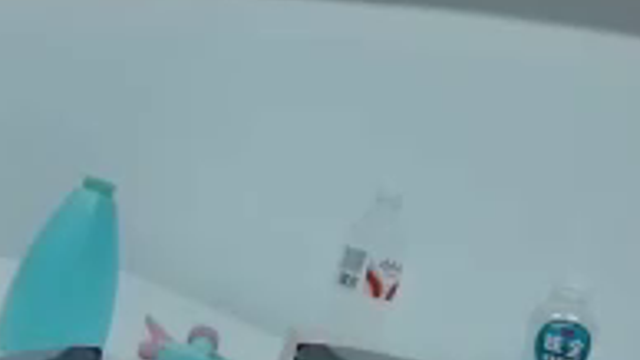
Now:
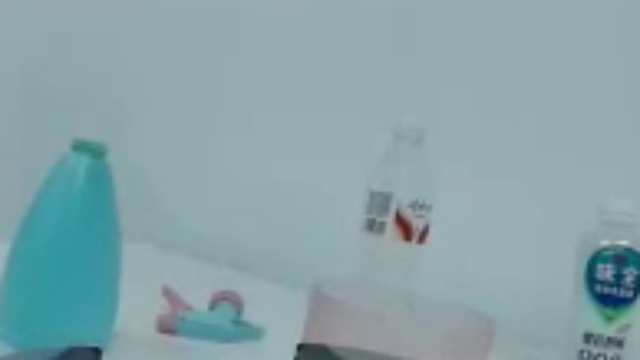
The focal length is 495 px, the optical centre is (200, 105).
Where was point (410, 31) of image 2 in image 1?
[401, 97]
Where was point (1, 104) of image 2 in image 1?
[0, 119]
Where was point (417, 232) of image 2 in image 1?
[385, 290]
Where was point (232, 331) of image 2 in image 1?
out of view
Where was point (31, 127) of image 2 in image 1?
[27, 145]
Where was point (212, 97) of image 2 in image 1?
[207, 139]
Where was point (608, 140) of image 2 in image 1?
[578, 218]
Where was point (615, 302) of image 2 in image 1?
out of view
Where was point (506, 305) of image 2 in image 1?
out of view
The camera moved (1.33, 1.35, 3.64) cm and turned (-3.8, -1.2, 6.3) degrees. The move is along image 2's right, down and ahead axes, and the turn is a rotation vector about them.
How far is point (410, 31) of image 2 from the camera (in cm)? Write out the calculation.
Match in image 1: (401, 97)
Lens distortion: too large to triangulate
Depth by eye ≈ 71.7 cm
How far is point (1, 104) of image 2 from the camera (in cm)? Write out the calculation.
Match in image 1: (0, 119)
Lens distortion: too large to triangulate
Depth by eye ≈ 119.0 cm
